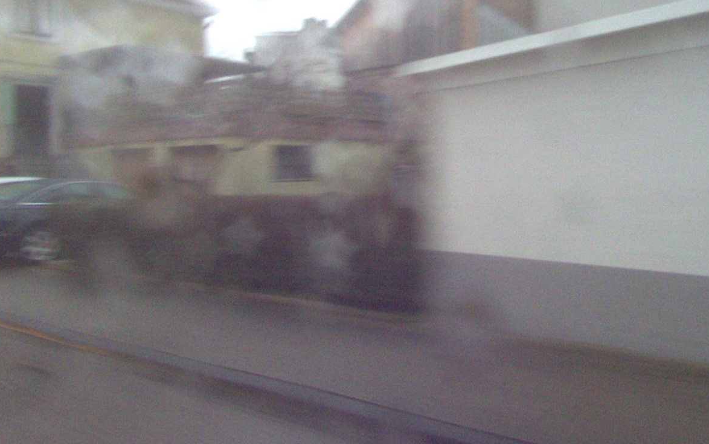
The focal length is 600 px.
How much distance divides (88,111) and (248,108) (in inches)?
371

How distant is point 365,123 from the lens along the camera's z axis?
1551 cm

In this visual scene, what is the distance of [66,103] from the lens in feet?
60.9

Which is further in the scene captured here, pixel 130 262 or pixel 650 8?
pixel 130 262

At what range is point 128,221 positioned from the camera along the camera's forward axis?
8.23m

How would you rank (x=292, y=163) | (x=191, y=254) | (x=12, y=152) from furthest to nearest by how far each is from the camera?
(x=12, y=152) → (x=292, y=163) → (x=191, y=254)

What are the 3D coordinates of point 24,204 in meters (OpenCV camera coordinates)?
(-5.42, -0.28, 10.05)

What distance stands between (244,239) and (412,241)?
2196 mm

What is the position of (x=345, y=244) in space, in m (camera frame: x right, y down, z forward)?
(-0.08, 0.20, 5.95)

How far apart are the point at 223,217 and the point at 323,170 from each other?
25.0 ft

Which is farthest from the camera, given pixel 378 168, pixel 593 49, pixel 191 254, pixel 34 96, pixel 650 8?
pixel 34 96

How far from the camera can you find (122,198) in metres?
8.24

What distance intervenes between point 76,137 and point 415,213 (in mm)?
15397

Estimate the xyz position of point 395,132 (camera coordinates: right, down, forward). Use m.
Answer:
(0.97, -2.04, 14.00)

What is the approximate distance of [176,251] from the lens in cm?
773

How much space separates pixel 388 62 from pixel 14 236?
50.1 ft

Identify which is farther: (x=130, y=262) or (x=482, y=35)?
(x=130, y=262)

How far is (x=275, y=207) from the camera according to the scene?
6550 mm

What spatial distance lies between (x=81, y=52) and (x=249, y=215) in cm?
1457

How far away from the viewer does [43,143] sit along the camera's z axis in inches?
742

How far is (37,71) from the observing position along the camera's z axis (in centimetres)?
1835

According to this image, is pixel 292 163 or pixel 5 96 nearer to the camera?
pixel 292 163

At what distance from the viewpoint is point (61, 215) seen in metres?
9.18
